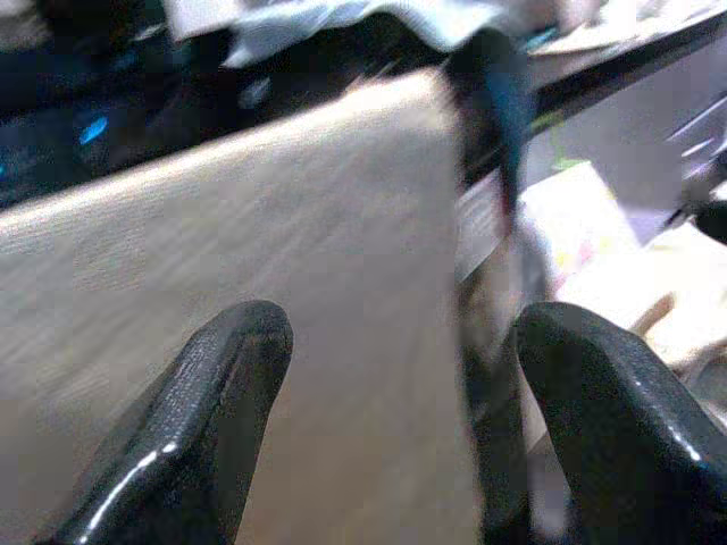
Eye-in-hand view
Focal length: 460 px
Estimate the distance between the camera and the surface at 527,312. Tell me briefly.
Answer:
Maybe 4.0 inches.
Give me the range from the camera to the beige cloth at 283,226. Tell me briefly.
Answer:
Roughly 7.1 inches from the viewpoint.
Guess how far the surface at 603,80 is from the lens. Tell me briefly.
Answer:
32.4 inches.
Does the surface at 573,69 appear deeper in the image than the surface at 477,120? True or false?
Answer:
True
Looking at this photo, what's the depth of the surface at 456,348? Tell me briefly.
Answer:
Maybe 11.2 inches.
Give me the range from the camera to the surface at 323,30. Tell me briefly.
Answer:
Roughly 13.0 inches from the viewpoint.
